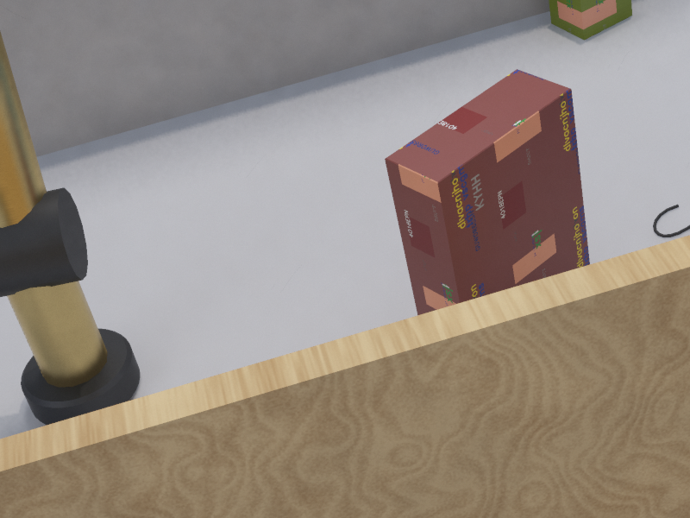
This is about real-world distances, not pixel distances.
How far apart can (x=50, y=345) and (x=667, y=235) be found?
1.936ft

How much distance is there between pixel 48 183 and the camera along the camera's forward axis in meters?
1.602

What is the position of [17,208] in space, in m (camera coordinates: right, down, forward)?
(-0.277, -0.043, 1.147)

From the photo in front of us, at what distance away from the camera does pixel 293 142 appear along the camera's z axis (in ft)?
5.144

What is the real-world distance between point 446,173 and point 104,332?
407 mm

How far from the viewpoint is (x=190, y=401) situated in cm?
57.3

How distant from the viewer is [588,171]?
4.639ft

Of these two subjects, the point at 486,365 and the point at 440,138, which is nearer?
the point at 486,365

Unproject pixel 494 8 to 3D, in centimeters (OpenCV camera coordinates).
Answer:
(18.5, -31.0, 167.4)

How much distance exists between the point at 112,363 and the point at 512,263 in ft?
1.260

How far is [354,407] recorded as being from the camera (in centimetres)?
58.4

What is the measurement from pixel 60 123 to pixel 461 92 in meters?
0.483

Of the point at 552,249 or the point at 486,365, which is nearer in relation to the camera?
the point at 486,365

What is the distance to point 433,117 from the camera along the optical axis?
1.552 metres

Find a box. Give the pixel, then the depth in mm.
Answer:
(492, 194), 1123 mm

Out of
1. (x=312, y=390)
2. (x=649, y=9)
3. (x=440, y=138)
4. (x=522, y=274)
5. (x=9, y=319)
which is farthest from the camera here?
(x=649, y=9)

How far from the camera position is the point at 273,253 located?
140.8 centimetres

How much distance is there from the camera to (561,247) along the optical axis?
1.217 metres
